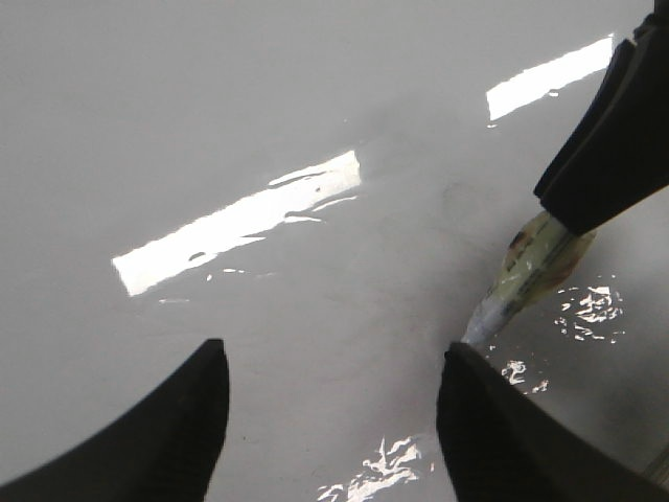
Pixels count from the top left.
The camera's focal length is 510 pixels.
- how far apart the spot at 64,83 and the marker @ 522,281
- ~25.3 centimeters.
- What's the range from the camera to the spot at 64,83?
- ~27.8 centimeters.
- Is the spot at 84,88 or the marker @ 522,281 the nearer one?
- The marker @ 522,281.
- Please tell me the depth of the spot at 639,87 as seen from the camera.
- ~18.0 centimeters.
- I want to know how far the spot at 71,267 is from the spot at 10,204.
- ~4.3 centimeters.
